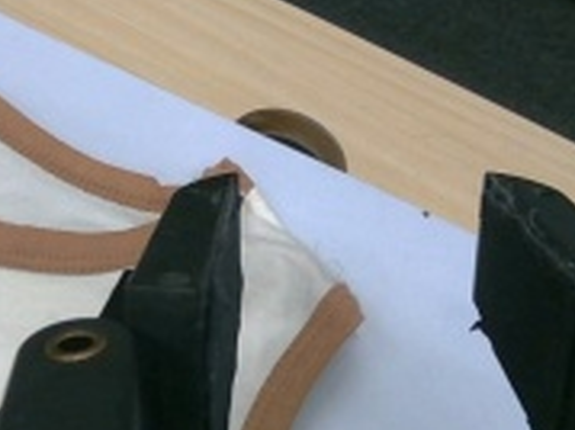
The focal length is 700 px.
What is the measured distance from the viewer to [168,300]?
0.074 m

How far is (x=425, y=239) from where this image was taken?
9.28 inches

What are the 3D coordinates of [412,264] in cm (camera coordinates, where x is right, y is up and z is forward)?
(4.1, -1.6, 22.9)

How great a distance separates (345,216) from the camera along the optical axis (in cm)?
23.3

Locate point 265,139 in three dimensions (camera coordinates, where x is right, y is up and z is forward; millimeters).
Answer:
(-8, 26, 242)

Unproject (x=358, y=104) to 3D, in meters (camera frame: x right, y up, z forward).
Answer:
(0.030, 0.048, 0.297)

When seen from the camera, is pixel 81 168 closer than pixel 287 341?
No

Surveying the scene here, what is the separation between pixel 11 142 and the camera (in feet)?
0.713

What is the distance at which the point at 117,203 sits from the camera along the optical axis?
0.706 feet

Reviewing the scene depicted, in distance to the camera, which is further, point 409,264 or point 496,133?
point 496,133

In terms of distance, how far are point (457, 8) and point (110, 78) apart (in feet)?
4.115

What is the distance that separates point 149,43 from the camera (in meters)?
0.286

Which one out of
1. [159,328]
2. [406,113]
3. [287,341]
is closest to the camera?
[159,328]

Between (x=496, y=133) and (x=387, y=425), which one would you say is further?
(x=496, y=133)

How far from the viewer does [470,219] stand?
278 millimetres

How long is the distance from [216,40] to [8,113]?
0.104 m

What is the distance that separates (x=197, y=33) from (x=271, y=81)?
0.038m

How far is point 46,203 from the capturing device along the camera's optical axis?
0.689ft

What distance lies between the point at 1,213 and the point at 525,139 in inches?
8.71

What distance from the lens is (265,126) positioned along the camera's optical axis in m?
0.278

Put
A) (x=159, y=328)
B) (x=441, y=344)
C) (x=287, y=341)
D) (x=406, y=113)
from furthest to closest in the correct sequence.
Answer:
(x=406, y=113) > (x=441, y=344) > (x=287, y=341) > (x=159, y=328)

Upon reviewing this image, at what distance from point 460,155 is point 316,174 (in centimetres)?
8.7

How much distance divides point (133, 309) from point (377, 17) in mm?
1292
